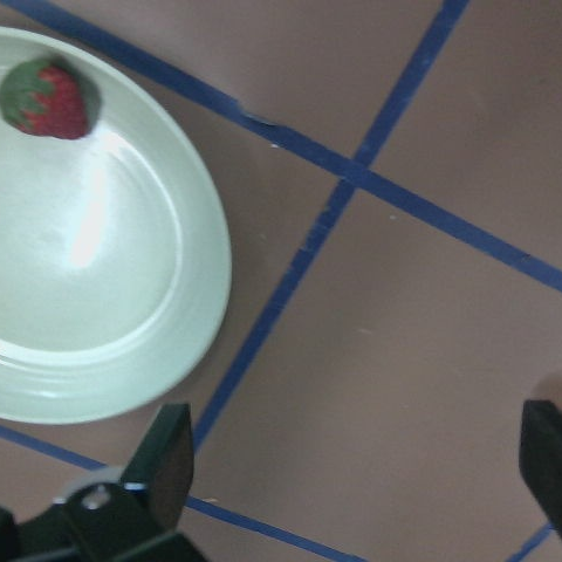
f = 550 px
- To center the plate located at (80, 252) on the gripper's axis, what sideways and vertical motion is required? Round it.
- left 5 in and up 1 in
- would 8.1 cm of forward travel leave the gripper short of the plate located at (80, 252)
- yep
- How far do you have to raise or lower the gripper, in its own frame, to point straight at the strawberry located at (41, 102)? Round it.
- up 4 in
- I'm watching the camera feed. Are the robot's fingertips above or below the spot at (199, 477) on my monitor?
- above
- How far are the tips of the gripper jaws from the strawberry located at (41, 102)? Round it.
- roughly 7 in
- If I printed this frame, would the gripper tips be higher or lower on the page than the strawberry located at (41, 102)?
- lower
